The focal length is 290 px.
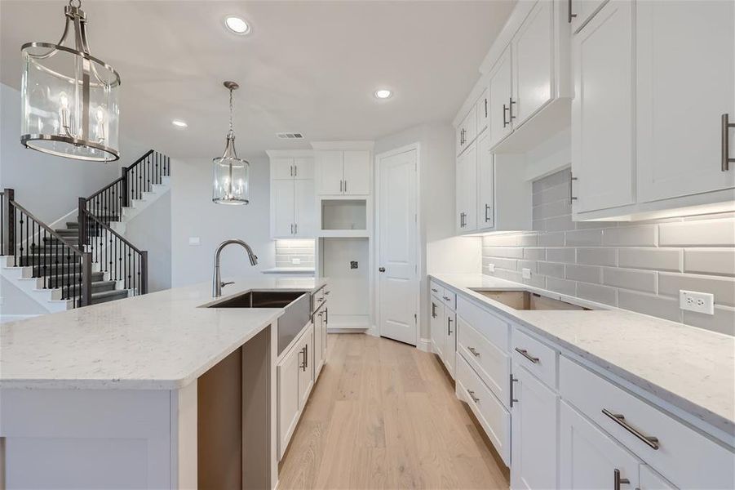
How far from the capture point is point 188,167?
5.27m

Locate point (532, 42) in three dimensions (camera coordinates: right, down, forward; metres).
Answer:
(0.95, -1.17, 1.69)

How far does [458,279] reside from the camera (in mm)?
3027

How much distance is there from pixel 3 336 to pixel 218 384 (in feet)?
2.42

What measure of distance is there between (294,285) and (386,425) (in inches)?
51.4

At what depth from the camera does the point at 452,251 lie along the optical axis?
3.60 meters

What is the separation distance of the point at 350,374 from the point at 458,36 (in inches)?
120

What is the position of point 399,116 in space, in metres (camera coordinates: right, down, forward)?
(0.38, -1.52, 3.46)

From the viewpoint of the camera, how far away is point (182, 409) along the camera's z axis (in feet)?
2.41

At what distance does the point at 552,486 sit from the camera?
113 cm

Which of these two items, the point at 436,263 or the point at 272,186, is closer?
the point at 436,263

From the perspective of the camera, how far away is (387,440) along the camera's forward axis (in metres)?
1.92

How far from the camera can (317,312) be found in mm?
2662

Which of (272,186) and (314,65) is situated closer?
(314,65)

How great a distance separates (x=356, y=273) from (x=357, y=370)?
184cm

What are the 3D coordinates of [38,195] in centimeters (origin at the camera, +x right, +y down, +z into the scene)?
(-584, -88, 520)

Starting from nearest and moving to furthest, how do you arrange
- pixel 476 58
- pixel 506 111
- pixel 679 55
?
pixel 679 55 < pixel 506 111 < pixel 476 58

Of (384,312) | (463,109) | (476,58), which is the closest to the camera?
(476,58)

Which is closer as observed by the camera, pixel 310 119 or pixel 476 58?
pixel 476 58

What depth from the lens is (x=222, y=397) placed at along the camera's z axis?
1.34 metres

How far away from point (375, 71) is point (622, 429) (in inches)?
109

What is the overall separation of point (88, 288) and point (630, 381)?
5545 mm

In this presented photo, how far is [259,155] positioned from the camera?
16.9 ft
